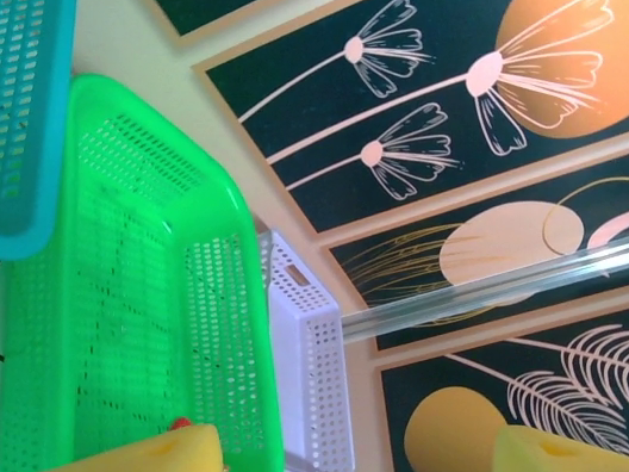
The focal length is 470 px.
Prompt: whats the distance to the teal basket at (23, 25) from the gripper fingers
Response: Around 16.0 inches.

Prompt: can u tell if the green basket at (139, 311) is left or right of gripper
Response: Left.

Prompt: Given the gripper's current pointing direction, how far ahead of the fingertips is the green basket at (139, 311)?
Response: Around 13.5 inches.

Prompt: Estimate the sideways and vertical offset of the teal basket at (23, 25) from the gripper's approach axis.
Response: 9.5 inches to the left and 3.3 inches up.

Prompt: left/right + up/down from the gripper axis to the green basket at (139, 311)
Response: 8.6 inches to the left and 6.9 inches down.

